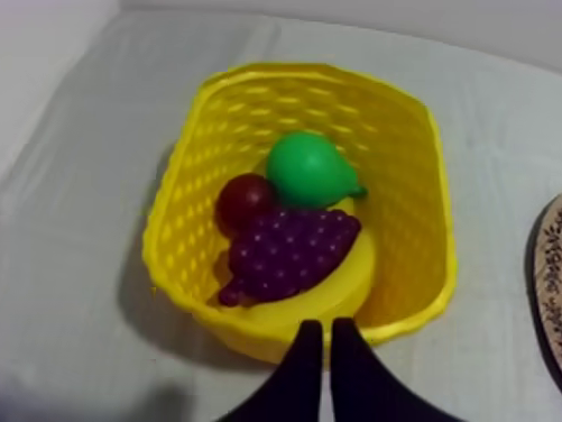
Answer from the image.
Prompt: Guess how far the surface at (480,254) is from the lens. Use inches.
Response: 14.0

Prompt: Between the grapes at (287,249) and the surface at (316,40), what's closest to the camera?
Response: grapes at (287,249)

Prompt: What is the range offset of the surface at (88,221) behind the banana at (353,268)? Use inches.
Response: 2.2

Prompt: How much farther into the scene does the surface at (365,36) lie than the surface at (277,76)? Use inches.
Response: 7.5

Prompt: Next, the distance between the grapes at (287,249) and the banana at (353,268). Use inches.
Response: 2.0

